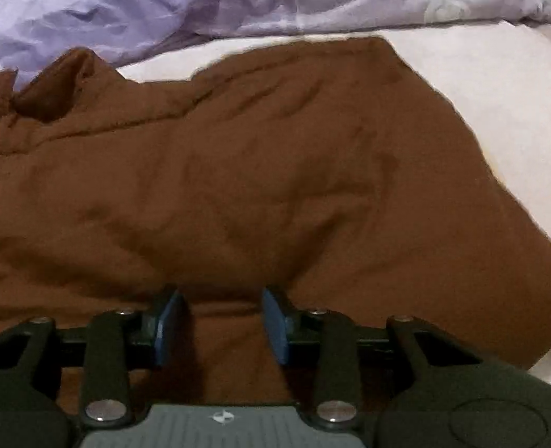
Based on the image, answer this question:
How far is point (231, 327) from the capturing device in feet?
0.43

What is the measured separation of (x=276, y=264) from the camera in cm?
15.1

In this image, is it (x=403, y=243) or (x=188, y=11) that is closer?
(x=403, y=243)

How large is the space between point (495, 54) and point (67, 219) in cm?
43.6

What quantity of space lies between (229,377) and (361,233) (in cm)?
7.6

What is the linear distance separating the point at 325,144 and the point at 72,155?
0.446ft

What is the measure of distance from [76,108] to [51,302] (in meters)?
0.21

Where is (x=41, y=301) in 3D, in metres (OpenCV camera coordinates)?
(-0.097, 0.034, 0.143)

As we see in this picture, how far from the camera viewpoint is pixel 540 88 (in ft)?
1.02

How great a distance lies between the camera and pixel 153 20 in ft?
1.33

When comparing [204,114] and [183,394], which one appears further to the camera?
[204,114]

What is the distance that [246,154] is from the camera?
0.18 meters

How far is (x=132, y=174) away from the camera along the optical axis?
7.18 inches

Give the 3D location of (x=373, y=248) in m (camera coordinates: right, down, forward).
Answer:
(0.038, 0.010, 0.150)

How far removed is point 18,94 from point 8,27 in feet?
0.88

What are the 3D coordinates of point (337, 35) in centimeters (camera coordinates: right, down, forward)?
(7.5, -21.3, 41.1)

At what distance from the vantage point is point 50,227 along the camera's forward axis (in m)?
0.16

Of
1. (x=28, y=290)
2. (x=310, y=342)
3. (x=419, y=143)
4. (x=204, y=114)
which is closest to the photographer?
(x=310, y=342)

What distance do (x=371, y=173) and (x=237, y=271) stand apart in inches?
2.86

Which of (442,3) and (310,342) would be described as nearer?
(310,342)

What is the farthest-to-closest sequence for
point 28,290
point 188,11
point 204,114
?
point 188,11 → point 204,114 → point 28,290

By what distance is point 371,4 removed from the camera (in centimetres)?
40.5

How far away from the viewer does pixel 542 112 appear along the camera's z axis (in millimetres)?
283
